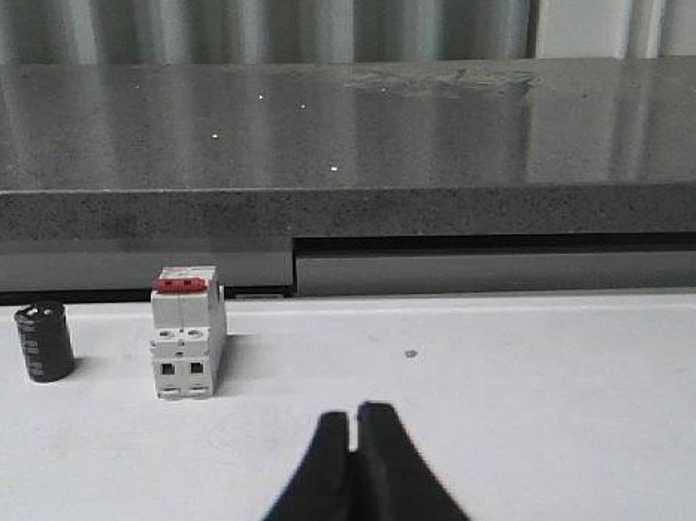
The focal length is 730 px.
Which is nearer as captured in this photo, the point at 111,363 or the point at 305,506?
the point at 305,506

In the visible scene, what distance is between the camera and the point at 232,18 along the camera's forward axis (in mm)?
1030

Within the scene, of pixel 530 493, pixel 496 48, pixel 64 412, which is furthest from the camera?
pixel 496 48

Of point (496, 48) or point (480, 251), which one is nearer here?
point (480, 251)

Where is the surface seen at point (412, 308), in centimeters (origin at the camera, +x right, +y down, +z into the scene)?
(5.1, 3.7, 57.3)

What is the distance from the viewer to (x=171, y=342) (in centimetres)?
44.9

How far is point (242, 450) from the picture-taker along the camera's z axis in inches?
16.45

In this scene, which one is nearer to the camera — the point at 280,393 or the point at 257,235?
the point at 280,393

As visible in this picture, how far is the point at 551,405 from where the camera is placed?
0.454 m

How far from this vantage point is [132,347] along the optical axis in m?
0.526

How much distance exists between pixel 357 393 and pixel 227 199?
0.180 m

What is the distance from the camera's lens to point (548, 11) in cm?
107.0

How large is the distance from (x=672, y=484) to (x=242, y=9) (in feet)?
2.736

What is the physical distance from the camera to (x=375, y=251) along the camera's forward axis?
58.9 cm

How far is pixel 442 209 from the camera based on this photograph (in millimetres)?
554

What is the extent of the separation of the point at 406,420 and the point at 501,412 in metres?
0.058

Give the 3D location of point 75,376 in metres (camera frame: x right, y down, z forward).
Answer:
(-0.181, 0.077, 0.490)

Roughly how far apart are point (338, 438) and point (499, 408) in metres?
0.369

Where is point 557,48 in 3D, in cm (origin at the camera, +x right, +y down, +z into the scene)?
(31.1, -31.4, 109.7)

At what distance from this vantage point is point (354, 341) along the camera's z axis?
0.529 meters

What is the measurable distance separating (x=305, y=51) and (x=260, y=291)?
56.0 cm

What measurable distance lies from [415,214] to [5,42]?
753mm

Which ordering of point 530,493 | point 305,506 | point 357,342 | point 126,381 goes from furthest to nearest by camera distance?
point 357,342 → point 126,381 → point 530,493 → point 305,506
